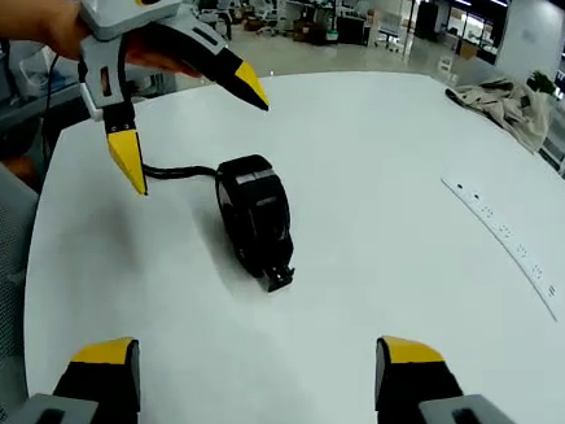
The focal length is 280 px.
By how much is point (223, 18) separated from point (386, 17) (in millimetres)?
3300

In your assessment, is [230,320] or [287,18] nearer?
[230,320]

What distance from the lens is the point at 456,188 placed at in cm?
36.8

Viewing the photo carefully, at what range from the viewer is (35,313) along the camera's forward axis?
0.584ft

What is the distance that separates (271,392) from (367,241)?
0.585 ft

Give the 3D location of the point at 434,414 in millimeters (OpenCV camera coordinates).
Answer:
(40, 50, 47)

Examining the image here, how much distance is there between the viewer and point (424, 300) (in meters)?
0.24

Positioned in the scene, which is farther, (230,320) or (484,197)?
(484,197)

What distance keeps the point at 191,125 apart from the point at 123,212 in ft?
0.68

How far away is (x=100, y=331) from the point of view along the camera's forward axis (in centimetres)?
18.5

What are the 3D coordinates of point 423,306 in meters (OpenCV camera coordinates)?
(0.139, 0.091, 0.232)

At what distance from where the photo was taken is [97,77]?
149 millimetres

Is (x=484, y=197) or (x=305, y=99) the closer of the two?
(x=484, y=197)

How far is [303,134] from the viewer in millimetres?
422

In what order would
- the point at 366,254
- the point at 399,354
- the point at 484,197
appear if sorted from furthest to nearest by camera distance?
the point at 484,197 > the point at 366,254 > the point at 399,354

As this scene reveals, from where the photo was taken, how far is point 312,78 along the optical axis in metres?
0.62

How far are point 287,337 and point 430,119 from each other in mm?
562

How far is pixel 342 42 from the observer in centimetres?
415.3

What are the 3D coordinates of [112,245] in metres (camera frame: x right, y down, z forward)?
(-0.179, 0.036, 0.249)

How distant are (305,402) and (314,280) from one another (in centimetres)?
11.1

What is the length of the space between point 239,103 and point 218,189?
12.10 inches

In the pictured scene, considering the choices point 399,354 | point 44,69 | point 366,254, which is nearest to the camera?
point 399,354

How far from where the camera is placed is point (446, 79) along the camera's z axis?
370.8cm
